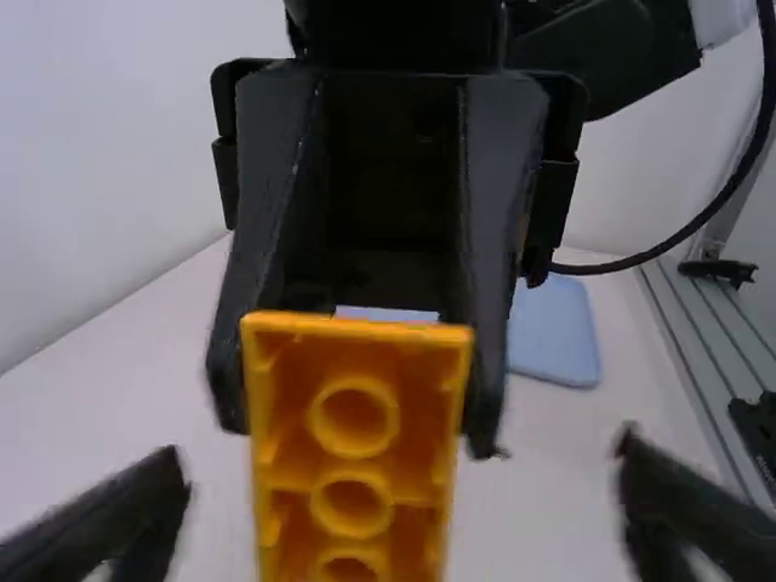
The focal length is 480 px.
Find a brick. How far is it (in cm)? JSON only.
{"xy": [352, 456], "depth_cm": 7.0}
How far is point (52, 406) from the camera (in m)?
0.413
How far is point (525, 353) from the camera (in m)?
0.559
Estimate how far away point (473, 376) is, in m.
0.067
